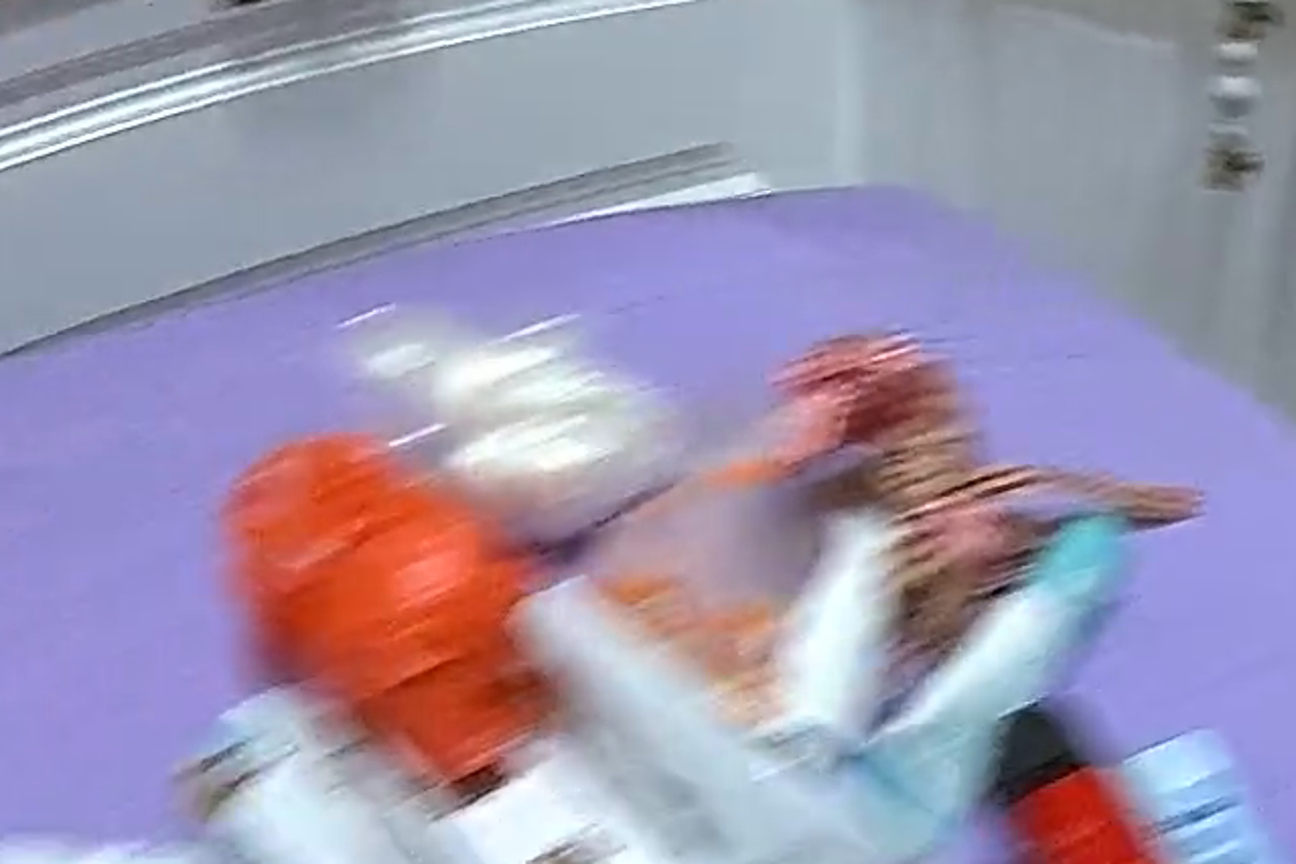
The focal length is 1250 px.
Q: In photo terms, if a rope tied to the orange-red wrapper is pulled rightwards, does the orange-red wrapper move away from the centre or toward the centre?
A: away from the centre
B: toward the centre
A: B: toward the centre
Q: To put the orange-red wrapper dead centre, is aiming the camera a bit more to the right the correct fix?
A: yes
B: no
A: B: no
